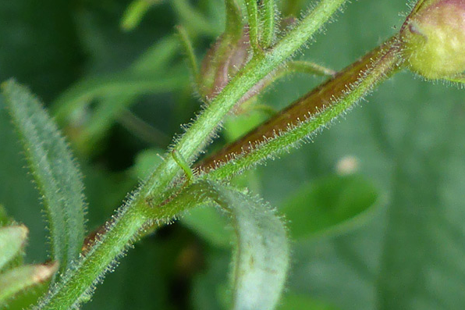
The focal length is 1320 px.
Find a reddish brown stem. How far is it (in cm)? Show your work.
Location: (311, 104)
Edges: (197, 172), (397, 50)
Size in the image = sqrt((397 - 197)**2 + (172 - 50)**2) = 234 px
Physical size ~ 1.2 cm
Distance = focal length * physical size / size in the image = 1320 * 1.2 / 234 = 6.8 cm
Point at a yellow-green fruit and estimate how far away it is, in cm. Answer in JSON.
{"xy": [451, 32], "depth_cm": 6.3}
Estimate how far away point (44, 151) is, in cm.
7.1
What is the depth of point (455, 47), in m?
0.06
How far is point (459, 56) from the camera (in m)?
0.06
